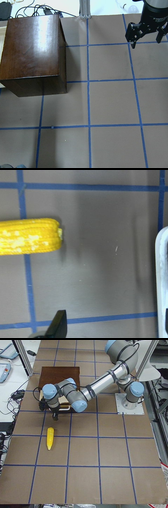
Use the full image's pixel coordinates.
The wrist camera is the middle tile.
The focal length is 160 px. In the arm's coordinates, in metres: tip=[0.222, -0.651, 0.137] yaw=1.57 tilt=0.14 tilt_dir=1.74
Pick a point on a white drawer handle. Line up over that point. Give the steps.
White drawer handle: pixel (162, 275)
Spot straight below the gripper: (98, 279)
Offset right in the picture ≈ 0.048 m
Offset up in the picture ≈ 0.035 m
Picture right, in the arm's axes = (cos(yaw), sin(yaw)) = (cos(1.57), sin(1.57)) = (0.001, 1.000)
Picture up, in the arm's axes = (-sin(yaw), cos(yaw)) = (-1.000, 0.001)
Move = offset right · picture right + offset up · picture up = 0.048 · (0.001, 1.000) + 0.035 · (-1.000, 0.001) = (-0.035, 0.048) m
Goal = tip + move = (0.222, -0.651) + (-0.035, 0.048) = (0.187, -0.603) m
Length of the move = √((-0.035)² + 0.048²) = 0.059 m
Lined up to begin with (within 0.02 m)? 0.059 ≥ 0.02, so no
